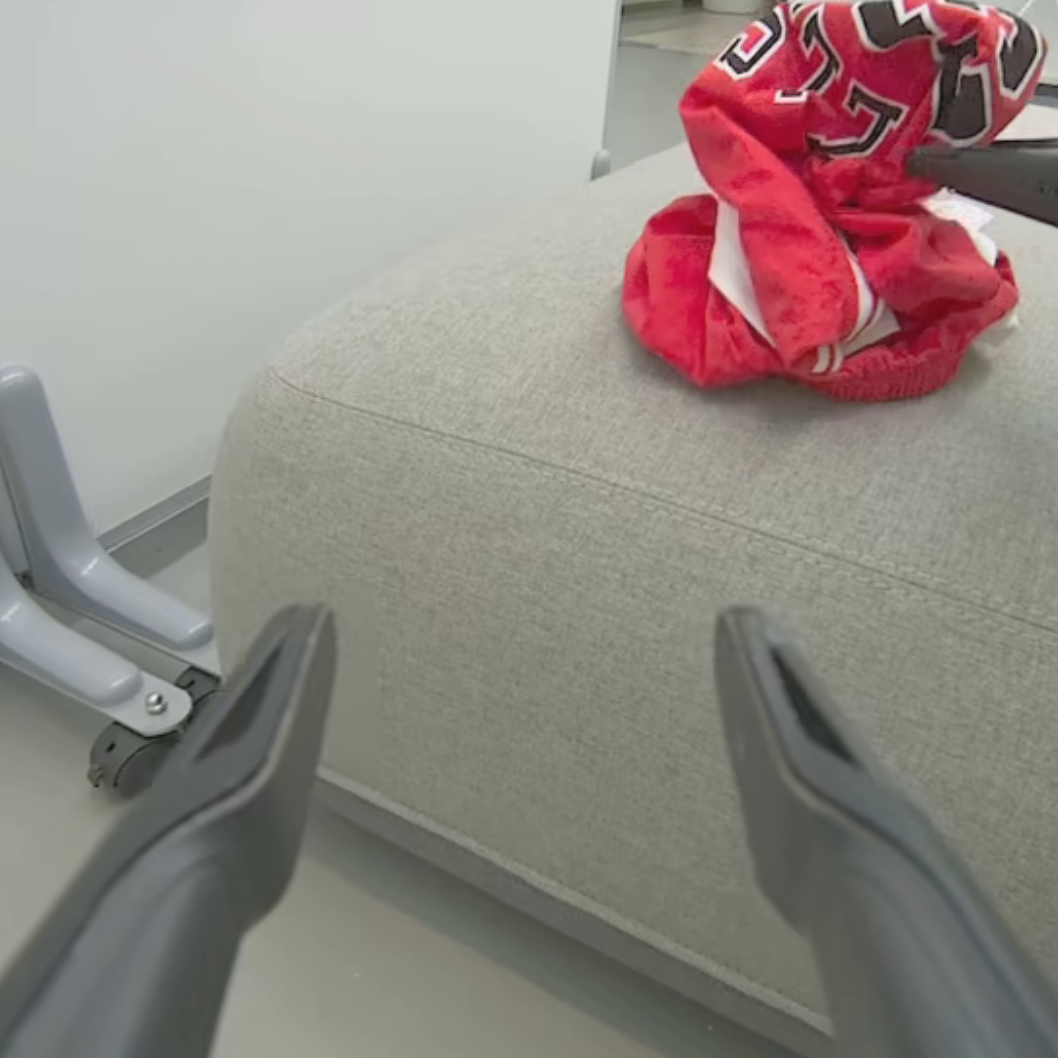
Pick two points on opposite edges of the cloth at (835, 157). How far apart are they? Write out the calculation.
Physical size ≈ 14.3 cm
Opposite edges: (808, 385), (854, 4)
Size in the image = √((854 − 808)² + (385 − 4)²) = 384 px
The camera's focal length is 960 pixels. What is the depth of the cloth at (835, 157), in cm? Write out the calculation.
Depth = focal length × physical size ÷ size in the image = 960 × 14.3 ÷ 384 = 35.8 cm
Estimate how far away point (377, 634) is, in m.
0.45
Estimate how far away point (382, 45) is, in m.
0.88
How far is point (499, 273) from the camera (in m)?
0.50
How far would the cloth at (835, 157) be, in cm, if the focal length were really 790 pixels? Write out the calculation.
Depth = focal length × physical size ÷ size in the image = 790 × 14.3 ÷ 384 = 29.4 cm
